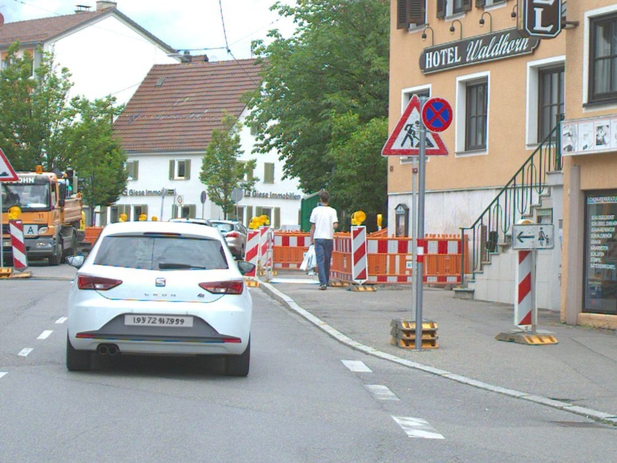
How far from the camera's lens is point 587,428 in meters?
15.6

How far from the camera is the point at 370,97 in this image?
52998mm

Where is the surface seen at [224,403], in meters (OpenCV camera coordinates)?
(-0.70, 1.42, 15.79)

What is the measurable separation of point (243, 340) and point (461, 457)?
15.6 ft

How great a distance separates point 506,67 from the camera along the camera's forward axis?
1462 inches

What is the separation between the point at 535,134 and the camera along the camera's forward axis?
35.9 metres

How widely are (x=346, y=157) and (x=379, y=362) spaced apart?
2941 cm

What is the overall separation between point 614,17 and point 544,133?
8558mm

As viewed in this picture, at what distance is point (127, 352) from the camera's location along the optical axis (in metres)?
16.9

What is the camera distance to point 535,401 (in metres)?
17.3

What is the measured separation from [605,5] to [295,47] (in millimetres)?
27345

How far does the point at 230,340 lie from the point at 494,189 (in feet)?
69.2

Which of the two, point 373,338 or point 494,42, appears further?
point 494,42

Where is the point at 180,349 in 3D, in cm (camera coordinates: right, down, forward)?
(-114, 104, 1686)

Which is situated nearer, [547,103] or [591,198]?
[591,198]

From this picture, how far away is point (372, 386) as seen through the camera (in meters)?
18.2

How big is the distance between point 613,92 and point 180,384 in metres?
11.9

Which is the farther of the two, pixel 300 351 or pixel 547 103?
pixel 547 103

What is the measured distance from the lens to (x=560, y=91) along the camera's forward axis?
116ft

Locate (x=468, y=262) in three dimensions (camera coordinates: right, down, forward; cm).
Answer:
(313, 60, 3726)

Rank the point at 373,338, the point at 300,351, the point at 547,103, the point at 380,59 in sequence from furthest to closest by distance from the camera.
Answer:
1. the point at 380,59
2. the point at 547,103
3. the point at 373,338
4. the point at 300,351

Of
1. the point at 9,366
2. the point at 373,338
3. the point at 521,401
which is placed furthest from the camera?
the point at 373,338

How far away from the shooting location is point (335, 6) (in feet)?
171
